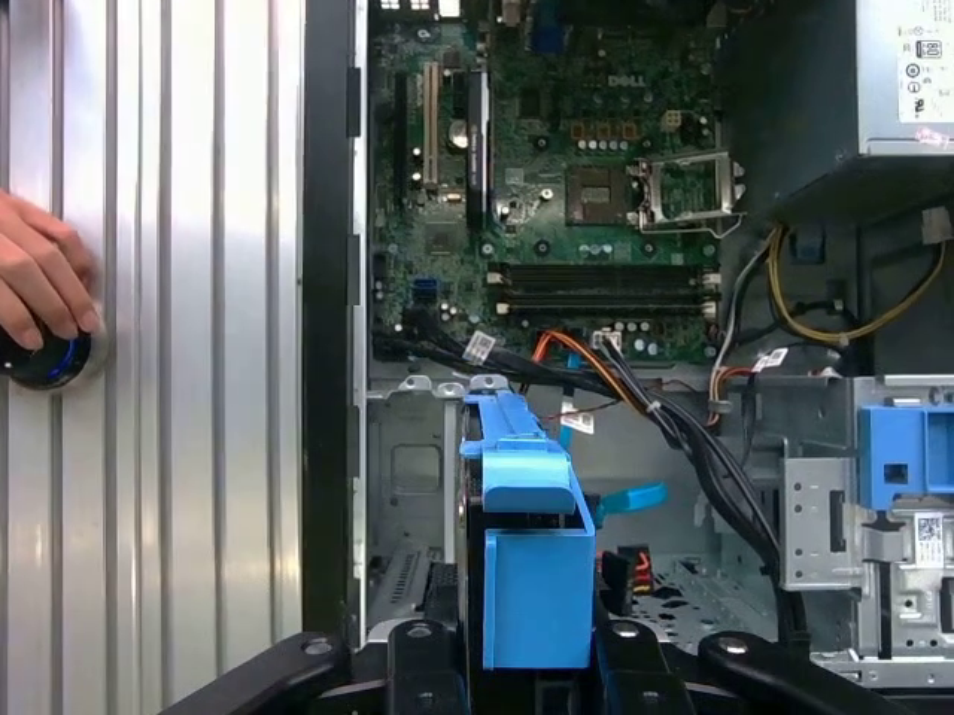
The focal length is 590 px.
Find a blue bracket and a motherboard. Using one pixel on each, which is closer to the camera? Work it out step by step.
Blue bracket: pixel (538, 569), depth ~ 10.9 cm
Motherboard: pixel (555, 182), depth ~ 41.8 cm
Compare the depths: 10.9 < 41.8
Answer: blue bracket
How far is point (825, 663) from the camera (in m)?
0.266
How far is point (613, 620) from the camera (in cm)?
11.9
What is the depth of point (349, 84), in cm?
26.2
